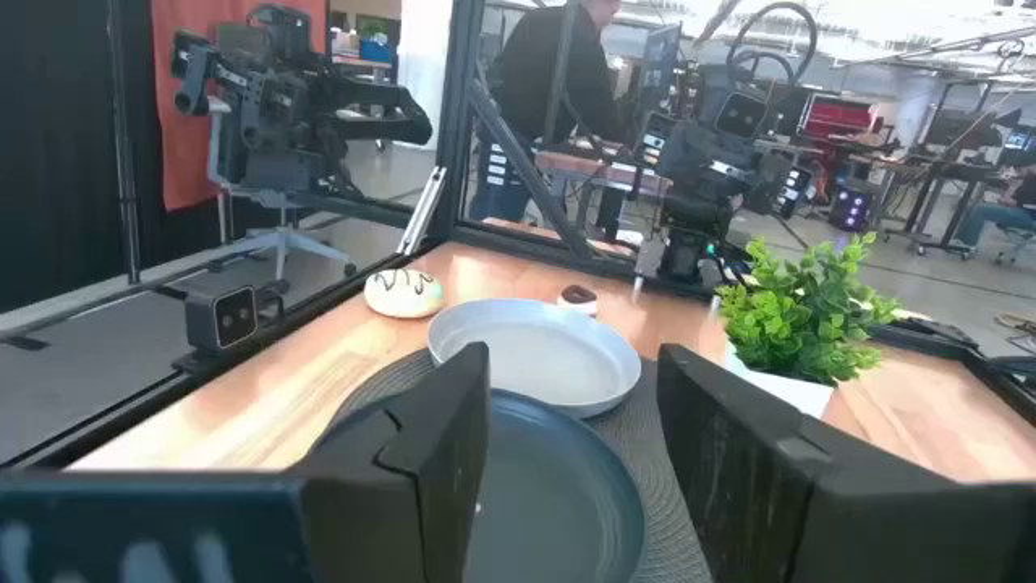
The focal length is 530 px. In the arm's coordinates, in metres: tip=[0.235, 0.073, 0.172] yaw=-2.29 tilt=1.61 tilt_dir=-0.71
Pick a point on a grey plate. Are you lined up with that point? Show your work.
Grey plate: at (562, 358)
Going straight down, the gripper lands: below the picture
Gap right in the picture: about 0.056 m
Gap up in the picture: about 0.361 m
Picture right, in the arm's axes = (cos(yaw), sin(yaw)) = (cos(-2.29), sin(-2.29)) = (-0.659, -0.752)
Picture up, in the arm's axes = (-sin(yaw), cos(yaw)) = (0.752, -0.659)
Move = gap right * picture right + gap up * picture up = 0.056 * (-0.659, -0.752) + 0.361 * (0.752, -0.659) = (0.235, -0.280) m
Target = tip + move = (0.235, 0.073) + (0.235, -0.280) = (0.470, -0.207) m
Length of the move = sqrt(0.235^2 + (-0.280)^2) = 0.366 m
Lined up (within 0.02 m)? 0.366 >= 0.02, so no
